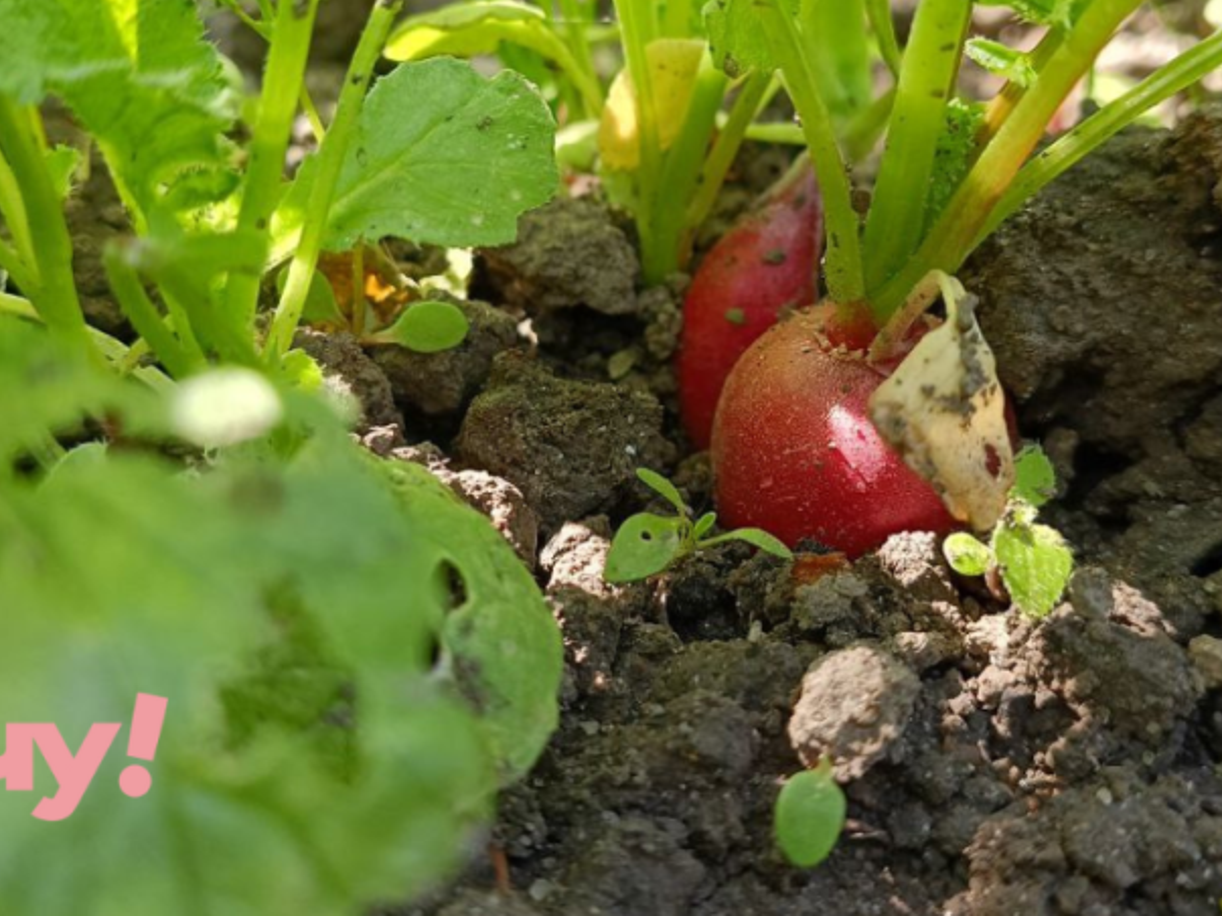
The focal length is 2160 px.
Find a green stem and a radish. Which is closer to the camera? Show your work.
Green stem: at (1099, 35), depth ≈ 19.3 cm
Radish: at (744, 294), depth ≈ 23.4 cm
Comparison: 19.3 < 23.4
Closer: green stem
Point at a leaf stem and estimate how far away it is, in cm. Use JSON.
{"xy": [343, 142], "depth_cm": 19.6}
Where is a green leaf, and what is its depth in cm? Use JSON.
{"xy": [487, 621], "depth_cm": 16.9}
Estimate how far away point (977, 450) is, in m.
0.19
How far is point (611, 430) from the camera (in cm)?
22.5
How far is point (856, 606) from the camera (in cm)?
19.8
